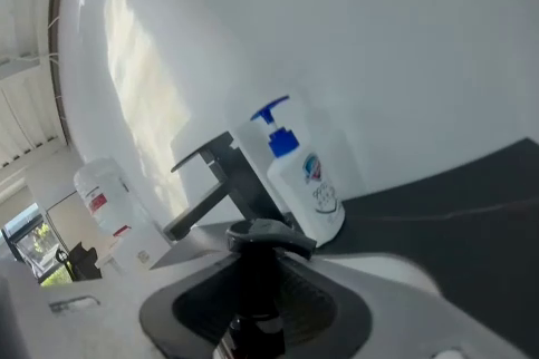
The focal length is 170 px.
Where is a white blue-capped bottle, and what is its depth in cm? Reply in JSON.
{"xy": [296, 172], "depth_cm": 17.2}
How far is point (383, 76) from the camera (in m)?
0.155
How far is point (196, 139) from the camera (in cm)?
35.6
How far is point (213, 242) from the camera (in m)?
0.379
